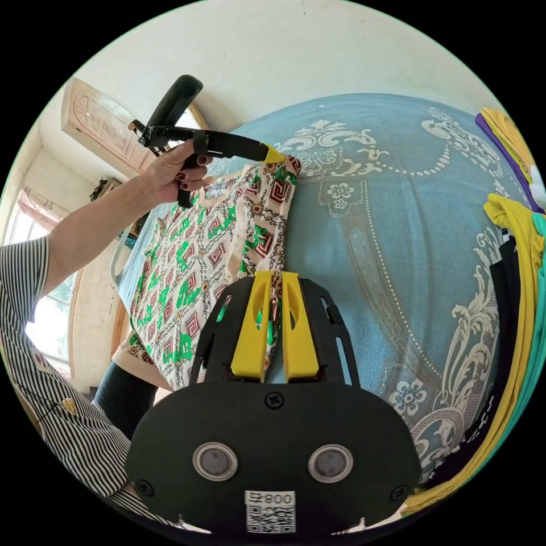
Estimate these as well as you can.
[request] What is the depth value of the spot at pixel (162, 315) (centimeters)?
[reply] The camera depth at the spot at pixel (162, 315) is 29.6 cm.
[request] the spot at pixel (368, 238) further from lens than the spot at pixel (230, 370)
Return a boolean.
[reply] true
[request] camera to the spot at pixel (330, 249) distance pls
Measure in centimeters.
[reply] The image puts the spot at pixel (330, 249) at a depth of 17.3 cm.
